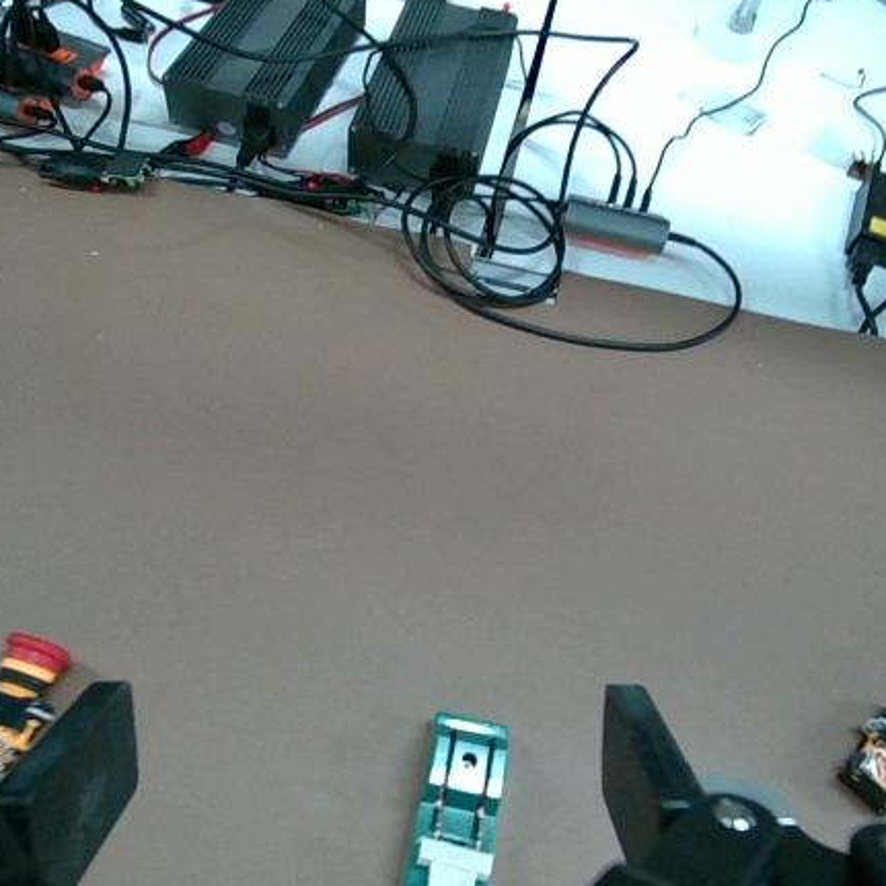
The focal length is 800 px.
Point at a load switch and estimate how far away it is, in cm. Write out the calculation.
Pixel: (459, 810)
Edges: (415, 815), (496, 830)
Size in pixels = sqrt((496 - 415)**2 + (830 - 815)**2) = 82 px
True size ~ 4.4 cm
Distance from the camera = focal length * true size / size in pixels = 800 * 4.4 / 82 = 42.9 cm
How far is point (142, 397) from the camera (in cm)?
58.9
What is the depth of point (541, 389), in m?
0.627
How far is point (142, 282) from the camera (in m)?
0.648
